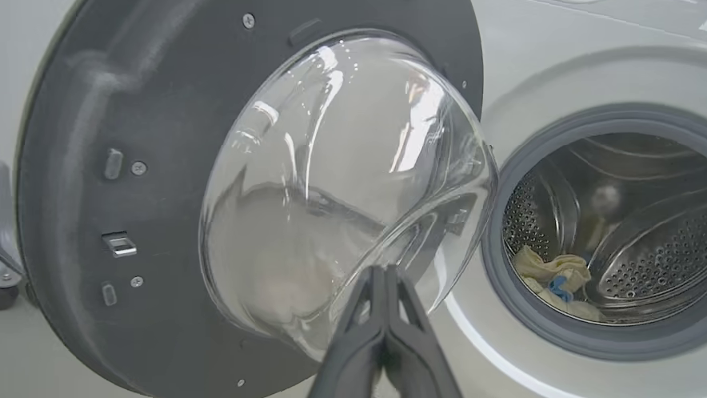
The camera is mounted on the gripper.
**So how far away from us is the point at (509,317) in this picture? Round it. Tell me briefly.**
Somewhere near 0.56 metres.

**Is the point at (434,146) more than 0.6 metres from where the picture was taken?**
no

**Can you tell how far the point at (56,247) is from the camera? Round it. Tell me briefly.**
Around 0.21 metres.

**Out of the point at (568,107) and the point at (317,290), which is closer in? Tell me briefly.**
The point at (317,290) is in front.

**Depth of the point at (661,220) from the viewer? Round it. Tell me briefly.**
Roughly 0.66 metres.

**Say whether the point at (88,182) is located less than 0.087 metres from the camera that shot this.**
no

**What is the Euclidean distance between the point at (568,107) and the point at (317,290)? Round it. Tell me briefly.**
About 0.39 metres, straight-line.

